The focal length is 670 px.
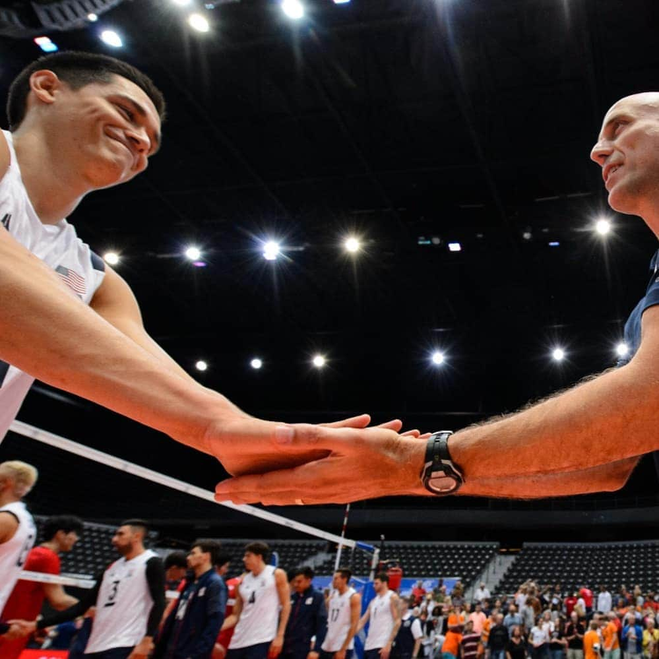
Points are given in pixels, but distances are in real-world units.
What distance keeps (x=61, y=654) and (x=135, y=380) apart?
6.17 metres

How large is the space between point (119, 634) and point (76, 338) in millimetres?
4992

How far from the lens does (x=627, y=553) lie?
22500 mm

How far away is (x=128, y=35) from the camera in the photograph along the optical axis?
9.41 m

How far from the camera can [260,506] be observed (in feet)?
78.3

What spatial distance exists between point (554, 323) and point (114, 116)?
1639 centimetres

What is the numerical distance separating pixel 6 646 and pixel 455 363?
55.1 ft

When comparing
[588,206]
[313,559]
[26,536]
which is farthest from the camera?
[313,559]

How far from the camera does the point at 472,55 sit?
9359 millimetres

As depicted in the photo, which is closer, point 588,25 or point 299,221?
point 588,25

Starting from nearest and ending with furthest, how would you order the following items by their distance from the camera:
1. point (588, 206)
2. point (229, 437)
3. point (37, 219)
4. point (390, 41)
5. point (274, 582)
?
point (229, 437) < point (37, 219) < point (274, 582) < point (390, 41) < point (588, 206)

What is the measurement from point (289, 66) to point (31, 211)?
8.93 metres

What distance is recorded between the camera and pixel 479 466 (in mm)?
1600

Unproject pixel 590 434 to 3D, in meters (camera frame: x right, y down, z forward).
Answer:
(0.59, 0.24, 1.51)

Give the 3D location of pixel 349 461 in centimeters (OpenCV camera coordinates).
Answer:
(4, 28, 144)

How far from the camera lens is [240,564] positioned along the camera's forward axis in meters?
22.7

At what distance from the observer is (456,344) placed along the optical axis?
18.7m

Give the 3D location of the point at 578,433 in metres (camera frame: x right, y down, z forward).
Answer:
(0.56, 0.23, 1.51)

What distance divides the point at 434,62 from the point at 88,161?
8.79 m

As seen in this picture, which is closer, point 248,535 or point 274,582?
point 274,582

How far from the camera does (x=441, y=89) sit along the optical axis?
1001 cm

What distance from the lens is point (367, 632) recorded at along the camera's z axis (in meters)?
10.7
